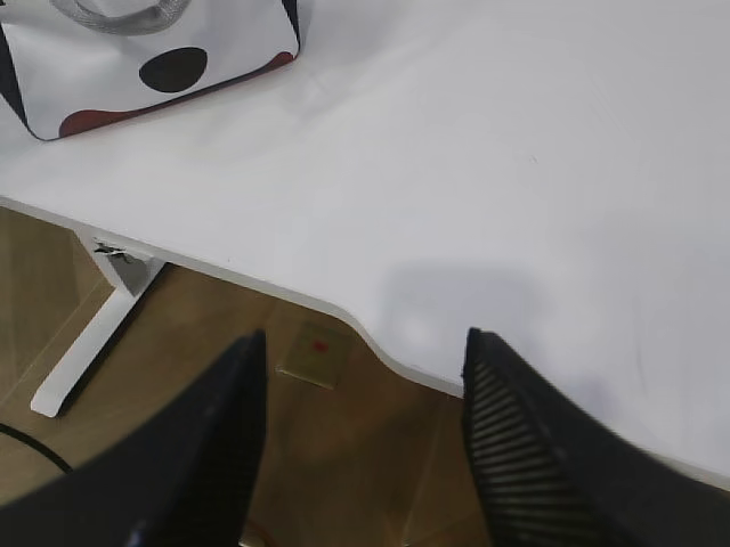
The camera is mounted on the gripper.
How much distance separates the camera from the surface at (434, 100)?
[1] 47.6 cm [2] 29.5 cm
[1] 47.6 cm
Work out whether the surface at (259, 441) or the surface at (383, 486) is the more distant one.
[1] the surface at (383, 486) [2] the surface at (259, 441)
[1] the surface at (383, 486)
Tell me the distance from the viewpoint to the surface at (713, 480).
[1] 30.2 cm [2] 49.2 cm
[1] 30.2 cm
